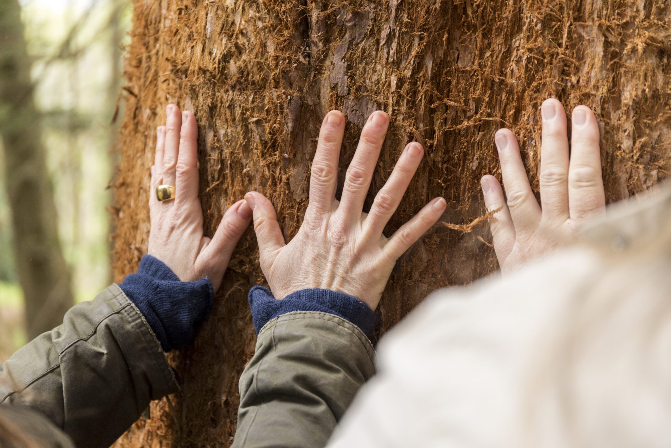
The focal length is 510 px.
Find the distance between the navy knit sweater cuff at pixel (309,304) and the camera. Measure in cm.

41.8

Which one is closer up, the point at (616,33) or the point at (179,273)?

point at (616,33)

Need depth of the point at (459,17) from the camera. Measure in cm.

44.2

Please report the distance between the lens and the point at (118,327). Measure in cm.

44.3

